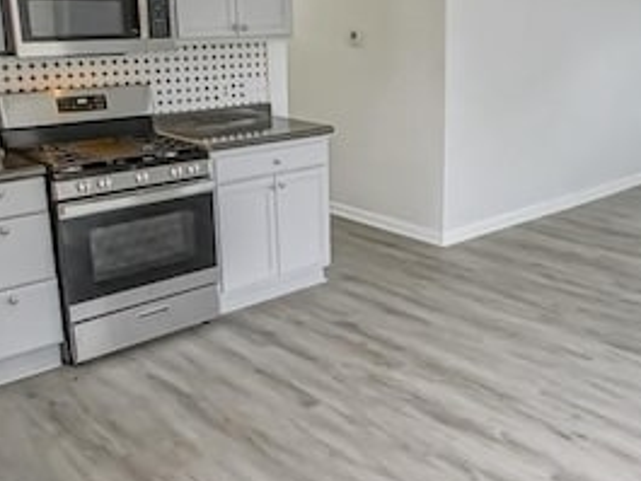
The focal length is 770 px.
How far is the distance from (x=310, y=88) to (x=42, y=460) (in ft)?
12.5

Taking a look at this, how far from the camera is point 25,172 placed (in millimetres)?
3622

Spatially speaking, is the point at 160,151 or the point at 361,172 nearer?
the point at 160,151

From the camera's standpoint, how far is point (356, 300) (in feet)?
14.8

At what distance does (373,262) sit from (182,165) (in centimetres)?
161

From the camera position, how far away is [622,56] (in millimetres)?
6282

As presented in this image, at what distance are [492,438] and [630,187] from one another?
14.8ft

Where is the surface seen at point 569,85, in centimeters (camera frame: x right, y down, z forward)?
(200, -125, 588)

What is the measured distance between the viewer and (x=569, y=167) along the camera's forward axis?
6.12 metres

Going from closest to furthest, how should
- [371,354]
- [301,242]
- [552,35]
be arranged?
[371,354]
[301,242]
[552,35]

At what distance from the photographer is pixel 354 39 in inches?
224

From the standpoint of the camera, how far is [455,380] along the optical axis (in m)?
3.51

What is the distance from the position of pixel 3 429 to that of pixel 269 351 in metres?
1.12

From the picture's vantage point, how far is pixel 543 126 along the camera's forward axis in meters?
5.77

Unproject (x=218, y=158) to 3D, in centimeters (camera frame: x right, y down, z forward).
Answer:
(-49, -43, 411)

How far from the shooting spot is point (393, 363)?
3723 millimetres

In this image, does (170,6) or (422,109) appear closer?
(170,6)

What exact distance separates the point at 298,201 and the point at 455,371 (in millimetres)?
1452

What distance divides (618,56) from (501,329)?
3.46 meters

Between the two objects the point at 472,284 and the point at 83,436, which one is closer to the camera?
the point at 83,436

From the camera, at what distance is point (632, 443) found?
2.90m

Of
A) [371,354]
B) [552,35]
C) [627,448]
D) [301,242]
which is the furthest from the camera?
[552,35]

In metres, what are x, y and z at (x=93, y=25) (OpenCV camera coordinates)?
(-1.03, -1.02, 3.83)
